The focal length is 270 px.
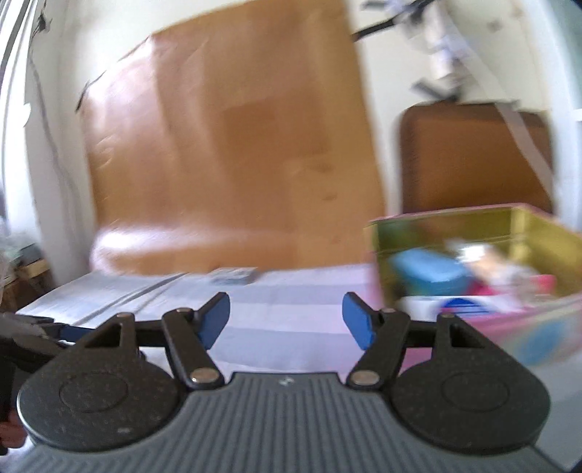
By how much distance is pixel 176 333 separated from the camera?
7.4cm

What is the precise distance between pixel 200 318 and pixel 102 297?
609 millimetres

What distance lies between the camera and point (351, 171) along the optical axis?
39.7 centimetres

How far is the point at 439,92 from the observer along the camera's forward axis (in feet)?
1.051

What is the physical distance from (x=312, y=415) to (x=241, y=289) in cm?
44.2

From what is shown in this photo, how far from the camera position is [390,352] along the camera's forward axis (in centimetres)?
6.7

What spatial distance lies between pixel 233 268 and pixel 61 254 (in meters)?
0.637

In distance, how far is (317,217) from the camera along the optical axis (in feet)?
1.411

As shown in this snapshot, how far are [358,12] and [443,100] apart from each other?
0.650 feet

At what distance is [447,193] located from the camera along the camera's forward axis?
13.71 inches

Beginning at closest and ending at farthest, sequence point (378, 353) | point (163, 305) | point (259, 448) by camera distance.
1. point (259, 448)
2. point (378, 353)
3. point (163, 305)

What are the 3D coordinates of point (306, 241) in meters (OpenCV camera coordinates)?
(0.028, 0.007, 0.445)

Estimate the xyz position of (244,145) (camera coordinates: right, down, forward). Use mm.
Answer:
(-71, -147, 419)

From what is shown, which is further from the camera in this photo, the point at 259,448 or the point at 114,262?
the point at 114,262

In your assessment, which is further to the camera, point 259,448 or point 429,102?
point 429,102

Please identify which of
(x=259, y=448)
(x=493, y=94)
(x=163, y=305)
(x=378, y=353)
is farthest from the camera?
(x=163, y=305)

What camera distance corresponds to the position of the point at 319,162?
1.318 feet

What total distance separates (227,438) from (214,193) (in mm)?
451

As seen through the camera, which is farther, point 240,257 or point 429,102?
point 240,257

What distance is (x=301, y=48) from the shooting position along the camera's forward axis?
0.349 meters

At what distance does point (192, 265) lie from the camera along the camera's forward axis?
0.506m

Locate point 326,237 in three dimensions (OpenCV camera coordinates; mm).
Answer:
(61, 1, 436)

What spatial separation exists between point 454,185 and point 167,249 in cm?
53.3
